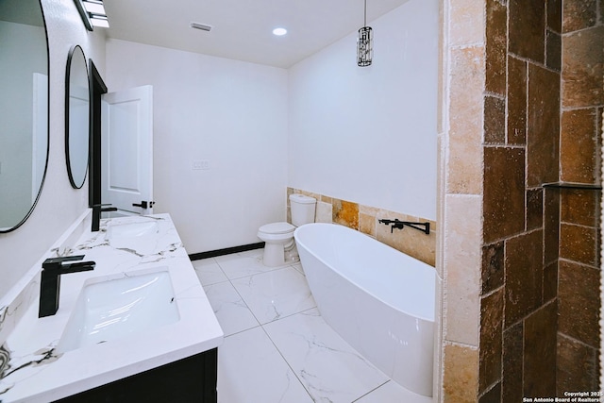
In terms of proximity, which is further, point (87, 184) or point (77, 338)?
point (87, 184)

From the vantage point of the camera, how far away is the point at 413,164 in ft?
7.44

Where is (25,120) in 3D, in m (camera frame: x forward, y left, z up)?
(0.97, 0.98, 0.29)

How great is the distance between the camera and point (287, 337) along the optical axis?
6.91 ft

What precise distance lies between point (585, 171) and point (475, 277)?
2.79ft

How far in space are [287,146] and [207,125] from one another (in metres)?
1.17

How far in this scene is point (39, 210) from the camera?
3.67 ft

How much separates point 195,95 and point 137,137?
3.49ft

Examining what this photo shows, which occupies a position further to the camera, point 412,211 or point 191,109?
point 191,109

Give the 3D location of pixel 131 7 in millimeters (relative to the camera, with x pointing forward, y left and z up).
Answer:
(2352, 1461, 1668)

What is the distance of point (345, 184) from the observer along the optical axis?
3.02 m

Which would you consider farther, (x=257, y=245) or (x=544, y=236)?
(x=257, y=245)

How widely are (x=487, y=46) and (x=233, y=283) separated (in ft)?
9.39

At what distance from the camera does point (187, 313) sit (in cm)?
91

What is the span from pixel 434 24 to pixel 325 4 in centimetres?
89

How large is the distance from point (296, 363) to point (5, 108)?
6.26 feet

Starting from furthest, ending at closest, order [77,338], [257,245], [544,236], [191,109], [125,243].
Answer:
[257,245] > [191,109] > [125,243] > [544,236] > [77,338]

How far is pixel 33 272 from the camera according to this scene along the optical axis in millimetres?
1000

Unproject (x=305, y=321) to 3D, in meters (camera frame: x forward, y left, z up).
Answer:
(2.31, -0.03, -1.01)

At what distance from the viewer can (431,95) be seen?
82.4 inches

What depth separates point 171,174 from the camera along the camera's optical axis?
3389 mm

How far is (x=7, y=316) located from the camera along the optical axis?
0.78 meters

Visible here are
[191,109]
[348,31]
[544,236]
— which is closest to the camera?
[544,236]
